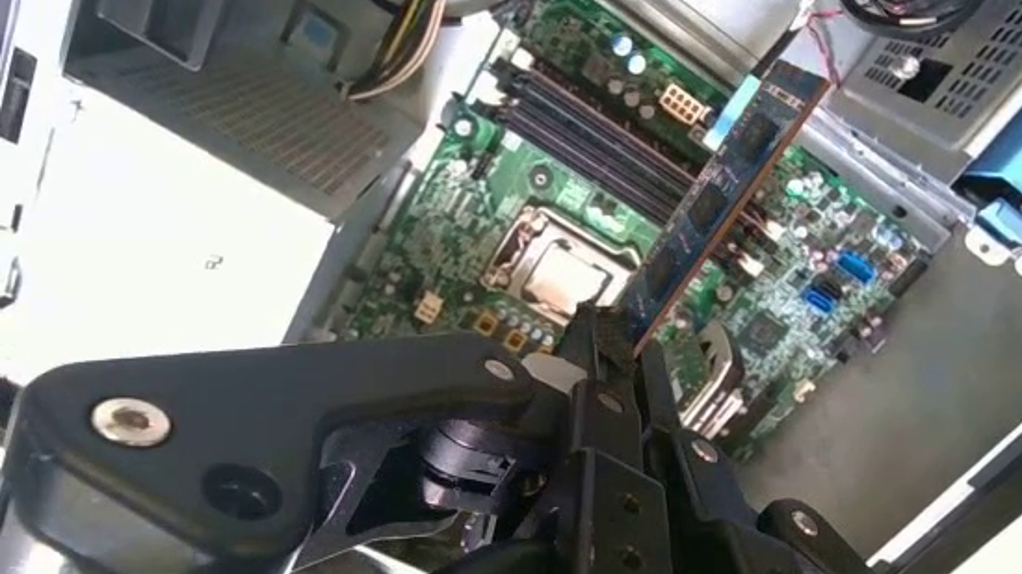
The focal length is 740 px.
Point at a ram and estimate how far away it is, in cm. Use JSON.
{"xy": [720, 197], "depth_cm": 14.4}
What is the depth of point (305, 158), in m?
0.255
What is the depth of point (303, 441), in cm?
7.7
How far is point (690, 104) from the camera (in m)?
0.337
